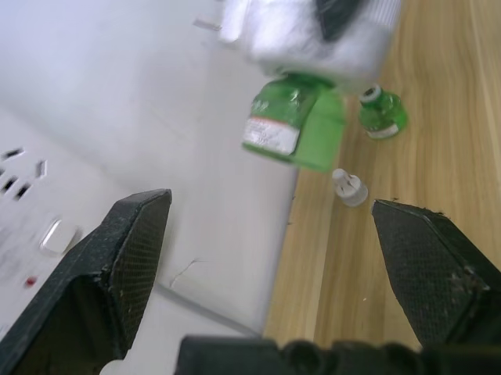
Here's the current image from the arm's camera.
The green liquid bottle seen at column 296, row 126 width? 4.6 centimetres
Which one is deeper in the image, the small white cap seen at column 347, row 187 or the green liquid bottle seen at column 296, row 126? the small white cap
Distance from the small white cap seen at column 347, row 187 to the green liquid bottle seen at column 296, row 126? 19.8 centimetres
